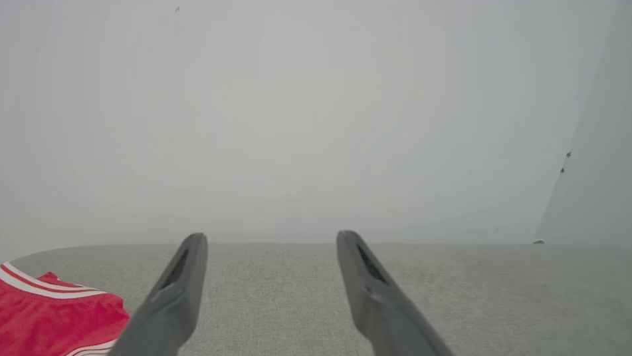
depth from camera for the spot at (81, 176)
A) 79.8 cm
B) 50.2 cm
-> B) 50.2 cm
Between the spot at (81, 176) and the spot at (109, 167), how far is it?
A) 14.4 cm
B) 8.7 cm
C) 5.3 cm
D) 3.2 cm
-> C) 5.3 cm
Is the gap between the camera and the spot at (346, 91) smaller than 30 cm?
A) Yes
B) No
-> B) No
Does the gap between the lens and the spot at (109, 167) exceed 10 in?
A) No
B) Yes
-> B) Yes
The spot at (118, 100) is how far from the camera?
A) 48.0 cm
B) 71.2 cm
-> A) 48.0 cm
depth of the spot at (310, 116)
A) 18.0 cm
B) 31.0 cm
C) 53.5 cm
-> C) 53.5 cm
